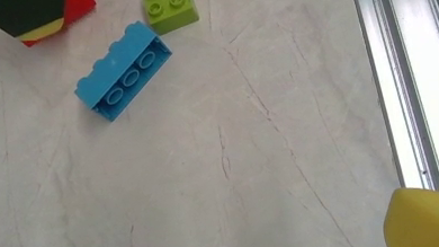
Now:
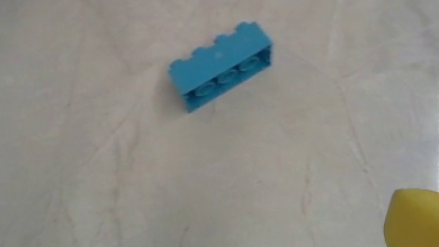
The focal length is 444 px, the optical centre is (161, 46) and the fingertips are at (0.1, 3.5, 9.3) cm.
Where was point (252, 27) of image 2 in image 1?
[137, 25]
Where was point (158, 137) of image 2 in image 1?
[88, 154]
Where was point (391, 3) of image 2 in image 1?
out of view
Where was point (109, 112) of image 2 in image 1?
[42, 148]
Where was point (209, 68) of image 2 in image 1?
[109, 76]
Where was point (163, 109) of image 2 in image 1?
[87, 128]
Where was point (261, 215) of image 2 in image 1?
[192, 192]
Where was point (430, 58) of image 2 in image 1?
out of view
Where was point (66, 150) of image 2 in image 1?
[15, 196]
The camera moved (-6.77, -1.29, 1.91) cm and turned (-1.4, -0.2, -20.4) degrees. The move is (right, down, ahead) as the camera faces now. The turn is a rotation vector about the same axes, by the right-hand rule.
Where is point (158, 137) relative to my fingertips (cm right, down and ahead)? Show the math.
Match in image 1: (88, 154)
Lens distortion: small
Without the rotation = (88, 154) rotated by (1.4, 0.2, 20.4) degrees = (59, 111)
Shift in x = 59 - 158 = -99 px
Pixels from centre = 59 - 161 = -102 px
Depth = (focal length * move right - pixels from centre * move ahead) / shift = (444 * (-6.77) - (-102) * 1.91) / (-99) = (-3005.88 - (-194.82)) / (-99) = -2811.06 / (-99) = 28.4 cm
Right of the camera = (x - centre x) * depth / focal length = (158 - 161) * 28.4 / 444 = -0.2 cm
Down from the camera = (y - centre y) * depth / focal length = (137 - 46) * 28.4 / 444 = 5.8 cm
From the fingertips = (right, down, depth) - fingertips = (-0.2, 5.8, 28.4) - (0.1, 3.5, 9.3) = (-0.3, 2.3, 19.1) cm
Between the fingers? no
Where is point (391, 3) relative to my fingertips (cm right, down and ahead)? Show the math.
Match in image 1: out of view, so can't triangulate
Depth: about 29.6 cm
Right of the camera: about 15.5 cm
Down from the camera: about -2.9 cm
From the fingertips = (right, down, depth) - fingertips = (15.5, -2.9, 29.6) - (0.1, 3.5, 9.3) = (15.4, -6.4, 20.3) cm
Between the fingers? no
